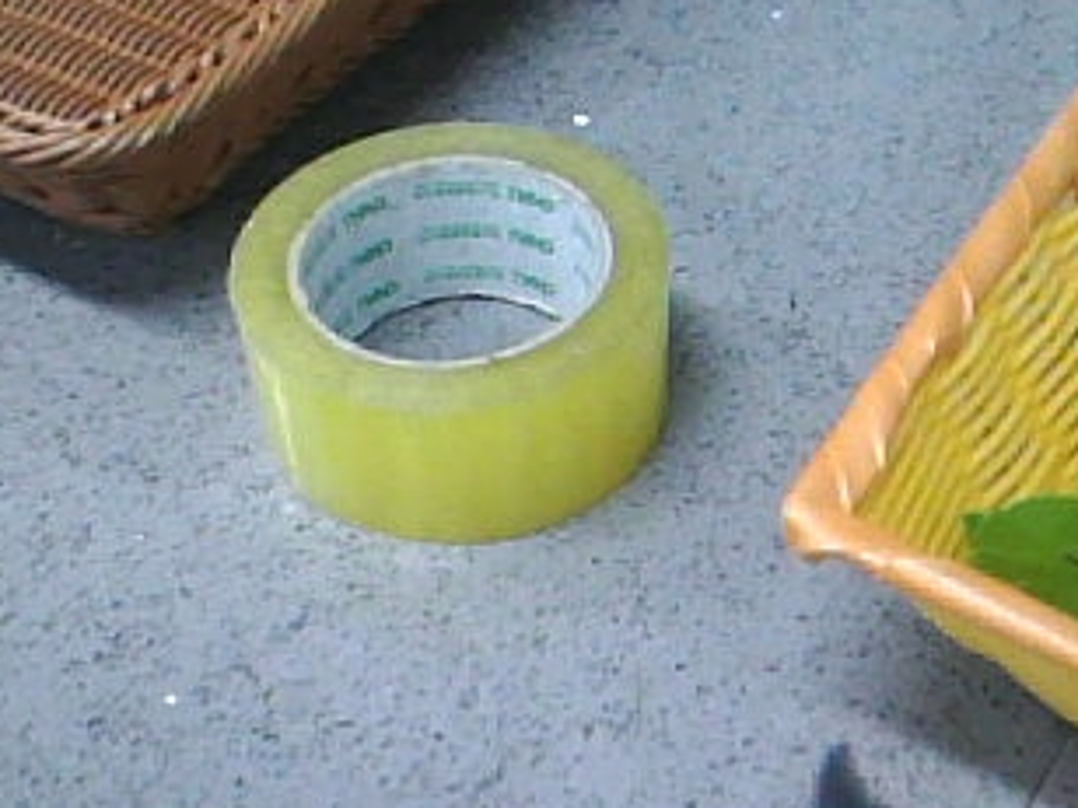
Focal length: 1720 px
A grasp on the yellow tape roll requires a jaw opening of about 103 millimeters.
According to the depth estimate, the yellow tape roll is 410 millimeters from the camera.
